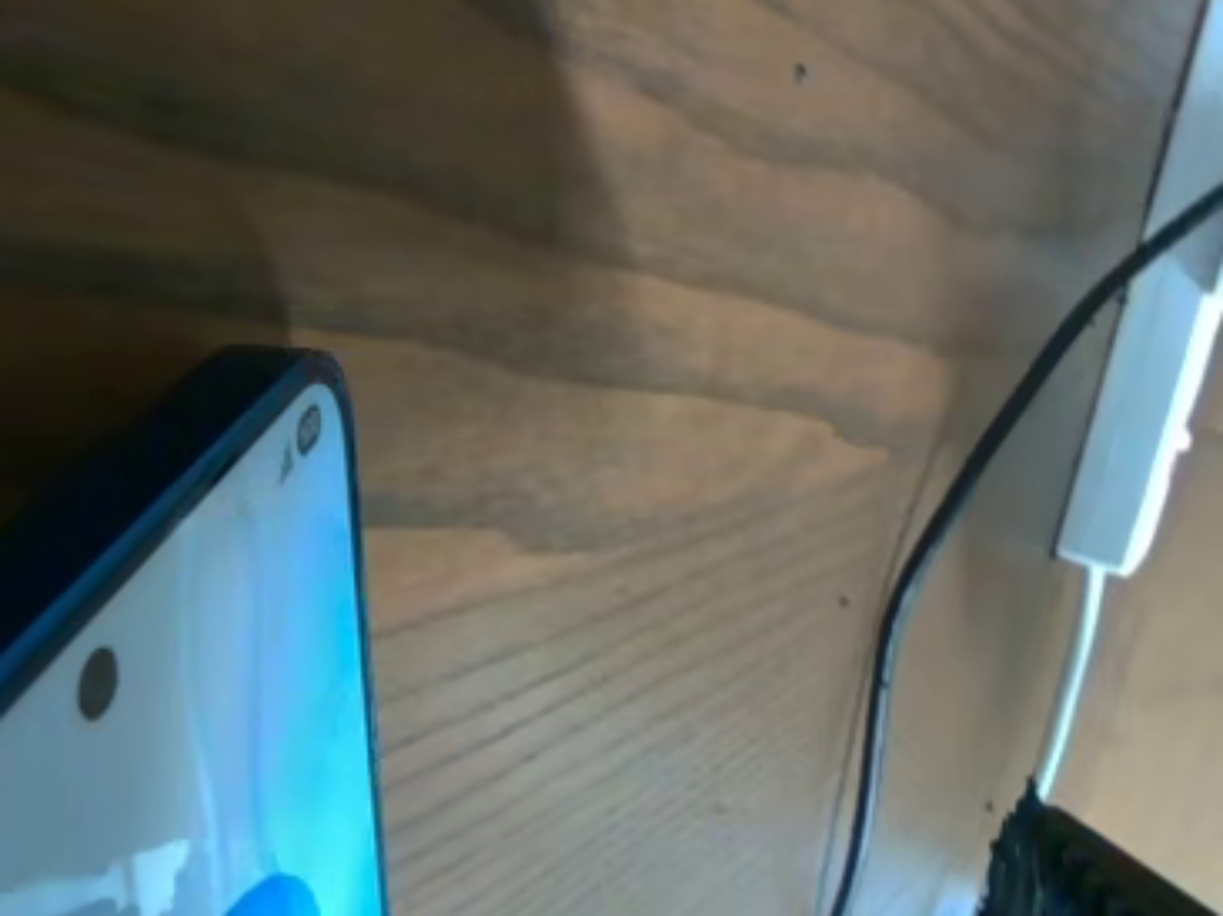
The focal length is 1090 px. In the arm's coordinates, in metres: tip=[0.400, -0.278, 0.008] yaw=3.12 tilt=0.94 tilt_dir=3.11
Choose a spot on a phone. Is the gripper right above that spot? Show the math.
Phone: pixel (78, 907)
Going straight down, the gripper lands at: (376, 738)
Error right in the image ≈ -0.039 m
Error up in the image ≈ 0.023 m (measured in the arm's xy plane; from this camera angle, the point appears below the landing spot)
Image right, in the arm's axes = (cos(yaw), sin(yaw)) = (cos(3.12), sin(3.12)) = (-1.000, 0.022)
Image up, in the arm's axes = (-sin(yaw), cos(yaw)) = (-0.022, -1.000)
Move = error right × image right + error up × image up = -0.039 × (-1.000, 0.022) + 0.023 × (-0.022, -1.000) = (0.038, -0.024) m
Target = tip + move = (0.400, -0.278) + (0.038, -0.024) = (0.438, -0.302) m
Distance to move = √(0.038² + (-0.024)²) = 0.045 m
Lined up (within 0.02 m)? 0.045 ≥ 0.02, so no
